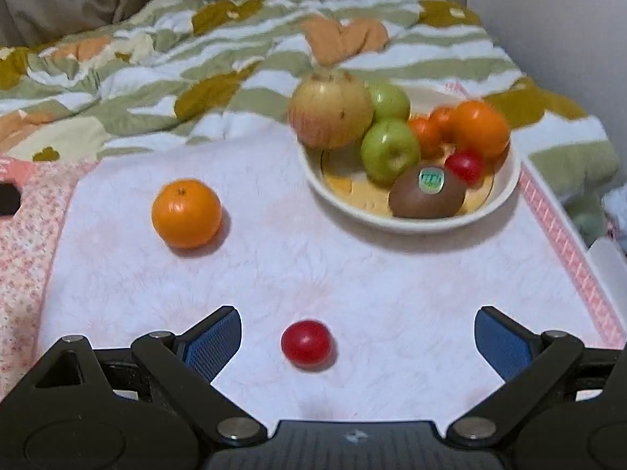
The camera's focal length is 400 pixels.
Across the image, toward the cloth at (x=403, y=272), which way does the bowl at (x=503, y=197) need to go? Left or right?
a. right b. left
b.
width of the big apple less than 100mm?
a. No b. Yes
b.
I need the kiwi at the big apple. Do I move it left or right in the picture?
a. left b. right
a.
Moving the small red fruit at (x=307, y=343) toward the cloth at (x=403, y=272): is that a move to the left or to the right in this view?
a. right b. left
a.
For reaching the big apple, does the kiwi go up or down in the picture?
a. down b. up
b.
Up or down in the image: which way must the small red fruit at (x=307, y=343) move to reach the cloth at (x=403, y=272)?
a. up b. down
a.
